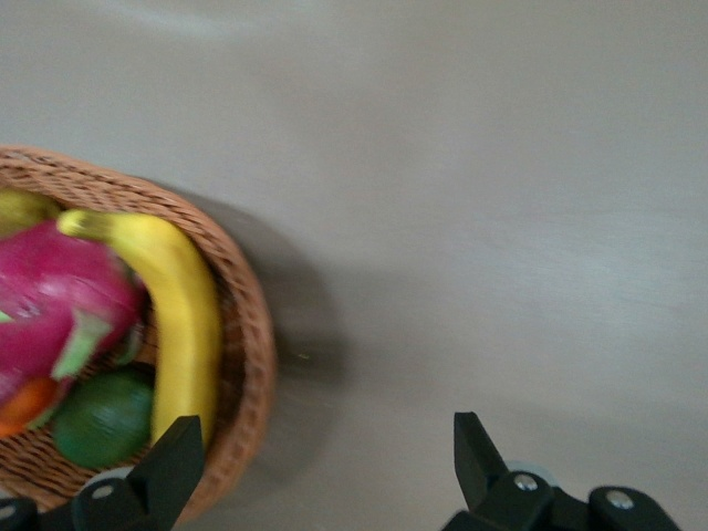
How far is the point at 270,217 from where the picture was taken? 0.348 m
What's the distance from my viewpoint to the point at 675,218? 0.295 m
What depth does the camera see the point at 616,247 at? 0.301 m
